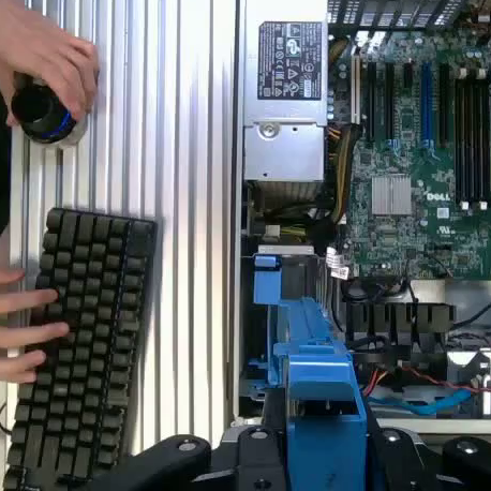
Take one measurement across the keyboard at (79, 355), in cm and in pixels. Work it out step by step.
True size ≈ 11.4 cm
Edge pixels: (30, 348), (133, 364)
Size in pixels = √((133 - 30)² + (364 - 348)²) = 104 px
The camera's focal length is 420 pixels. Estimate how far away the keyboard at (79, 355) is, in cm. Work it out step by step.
Distance = focal length · true size / size in pixels = 420 · 11.4 / 104 = 46.0 cm
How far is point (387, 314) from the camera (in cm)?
39.3
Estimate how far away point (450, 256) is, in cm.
46.7
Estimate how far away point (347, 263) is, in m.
0.467
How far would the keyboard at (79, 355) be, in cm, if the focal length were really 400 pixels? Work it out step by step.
Distance = focal length · true size / size in pixels = 400 · 11.4 / 104 = 43.8 cm
